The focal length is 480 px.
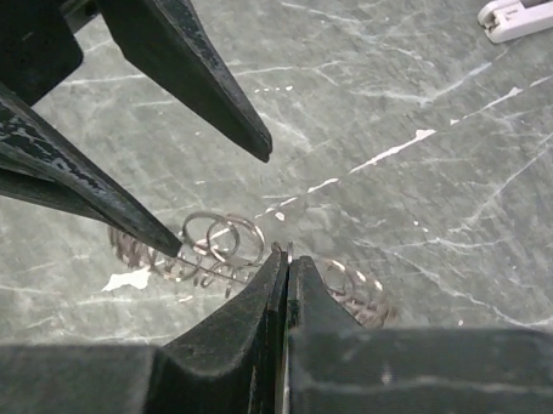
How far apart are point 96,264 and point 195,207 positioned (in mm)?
89

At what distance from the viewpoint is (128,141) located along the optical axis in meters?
0.42

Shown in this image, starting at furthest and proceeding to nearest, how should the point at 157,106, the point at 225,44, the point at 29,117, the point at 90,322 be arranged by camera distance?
the point at 225,44
the point at 157,106
the point at 90,322
the point at 29,117

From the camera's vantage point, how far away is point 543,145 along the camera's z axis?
46.1 cm

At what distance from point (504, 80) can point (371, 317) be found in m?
0.29

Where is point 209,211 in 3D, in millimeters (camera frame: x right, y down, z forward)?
(-56, 4, 409)

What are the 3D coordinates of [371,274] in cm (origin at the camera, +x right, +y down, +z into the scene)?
(8.1, 5.8, 40.2)

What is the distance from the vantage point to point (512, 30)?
481 mm

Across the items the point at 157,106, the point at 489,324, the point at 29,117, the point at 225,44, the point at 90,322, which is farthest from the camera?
the point at 225,44

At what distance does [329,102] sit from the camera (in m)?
0.46

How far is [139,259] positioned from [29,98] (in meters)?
0.24

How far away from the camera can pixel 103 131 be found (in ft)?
1.40

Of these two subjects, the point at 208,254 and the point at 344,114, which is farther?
the point at 344,114

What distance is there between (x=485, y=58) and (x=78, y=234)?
0.43 metres

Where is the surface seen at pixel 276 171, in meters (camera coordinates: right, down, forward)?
(0.001, -0.031, 0.426)

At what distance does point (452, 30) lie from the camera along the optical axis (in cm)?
49.9

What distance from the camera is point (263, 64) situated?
0.46m

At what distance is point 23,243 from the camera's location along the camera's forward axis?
0.39m

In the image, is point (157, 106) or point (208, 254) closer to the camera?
point (208, 254)

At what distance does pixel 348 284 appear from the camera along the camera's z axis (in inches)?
15.67

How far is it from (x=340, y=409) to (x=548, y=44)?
59.3cm

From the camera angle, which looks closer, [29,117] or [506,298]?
[29,117]

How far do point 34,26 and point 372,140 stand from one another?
334mm
